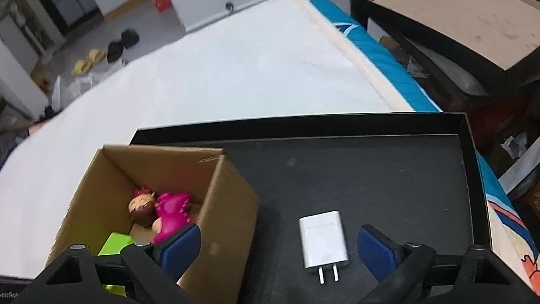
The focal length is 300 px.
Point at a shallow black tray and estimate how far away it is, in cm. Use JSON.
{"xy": [389, 173], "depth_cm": 26.1}
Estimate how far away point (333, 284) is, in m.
0.219
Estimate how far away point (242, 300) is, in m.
0.228
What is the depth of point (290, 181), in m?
0.284
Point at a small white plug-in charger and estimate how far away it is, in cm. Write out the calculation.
Location: (323, 239)
Opposite edges: (302, 252), (346, 244)
Apparent span = √((346 − 302)² + (252 − 244)²) = 45 px
True span ≈ 3.5 cm
Depth = focal length × true span ÷ apparent span = 300 × 3.5 ÷ 45 = 23.3 cm
